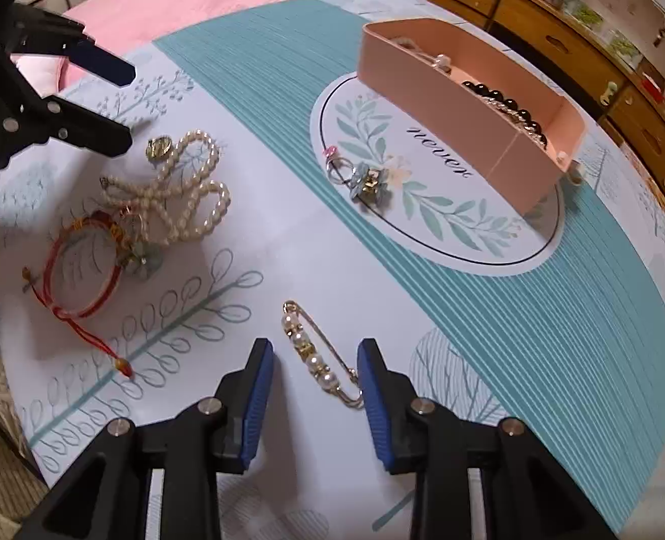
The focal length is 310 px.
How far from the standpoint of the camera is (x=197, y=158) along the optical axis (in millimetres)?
169

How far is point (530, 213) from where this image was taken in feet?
0.596

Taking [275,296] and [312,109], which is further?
[312,109]

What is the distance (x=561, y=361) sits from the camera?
14.2cm

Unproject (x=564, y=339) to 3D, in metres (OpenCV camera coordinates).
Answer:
(0.143, 0.043, 0.147)

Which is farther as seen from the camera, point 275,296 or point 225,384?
point 275,296

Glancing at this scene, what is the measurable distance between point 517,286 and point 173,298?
185mm

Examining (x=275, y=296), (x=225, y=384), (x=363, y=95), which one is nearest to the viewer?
(x=225, y=384)

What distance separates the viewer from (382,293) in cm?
14.7

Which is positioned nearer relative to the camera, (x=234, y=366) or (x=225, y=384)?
(x=225, y=384)

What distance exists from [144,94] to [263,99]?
0.362ft

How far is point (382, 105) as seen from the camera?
0.673 ft

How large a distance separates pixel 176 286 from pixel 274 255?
2.01 inches

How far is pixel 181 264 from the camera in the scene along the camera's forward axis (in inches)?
5.55

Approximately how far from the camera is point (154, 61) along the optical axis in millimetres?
219

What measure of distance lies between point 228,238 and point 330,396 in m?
0.090

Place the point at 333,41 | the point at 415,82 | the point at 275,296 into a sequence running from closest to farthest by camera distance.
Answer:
the point at 275,296
the point at 415,82
the point at 333,41

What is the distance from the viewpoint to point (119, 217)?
0.474ft

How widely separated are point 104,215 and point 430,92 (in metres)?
0.216

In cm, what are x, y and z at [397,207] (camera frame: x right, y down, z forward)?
(3.6, -3.5, 16.8)

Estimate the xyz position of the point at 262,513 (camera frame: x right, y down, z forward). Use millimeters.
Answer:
(-28, 105, 100)

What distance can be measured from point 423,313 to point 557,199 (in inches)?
6.39

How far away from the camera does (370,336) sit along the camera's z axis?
13.8 centimetres
